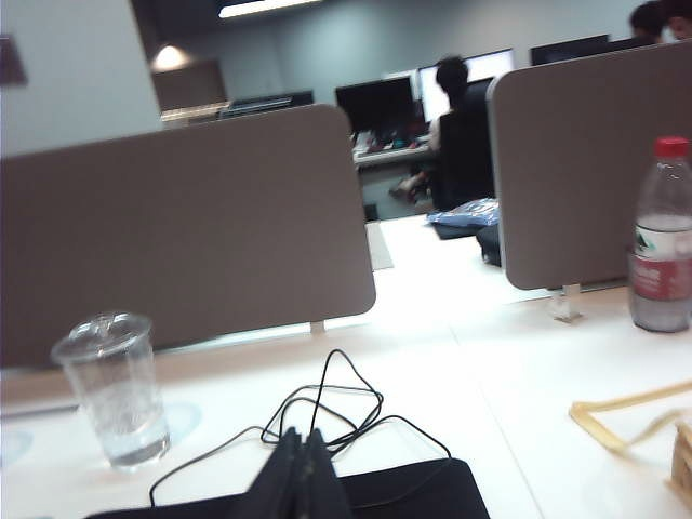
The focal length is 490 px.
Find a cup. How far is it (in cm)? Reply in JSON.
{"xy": [104, 356], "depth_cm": 47.2}
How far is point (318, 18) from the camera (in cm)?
429.7
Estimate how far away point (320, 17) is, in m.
4.294
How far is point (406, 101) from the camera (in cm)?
406.0
